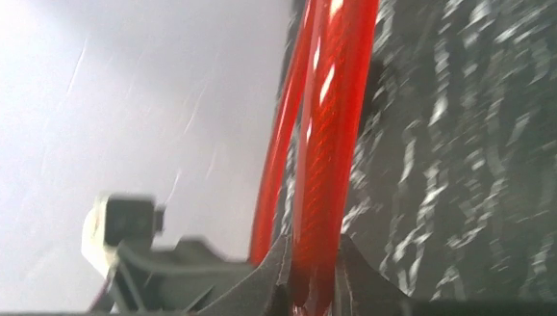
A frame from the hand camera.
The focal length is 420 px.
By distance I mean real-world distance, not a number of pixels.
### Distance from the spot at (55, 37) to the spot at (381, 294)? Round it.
72 cm

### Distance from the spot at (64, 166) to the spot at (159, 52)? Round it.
24 cm

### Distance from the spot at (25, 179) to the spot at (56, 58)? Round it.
19 cm

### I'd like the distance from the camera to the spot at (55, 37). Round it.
67 cm

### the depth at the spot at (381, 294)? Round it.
8 cm

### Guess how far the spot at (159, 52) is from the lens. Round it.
75 cm

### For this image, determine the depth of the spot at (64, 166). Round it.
67 cm

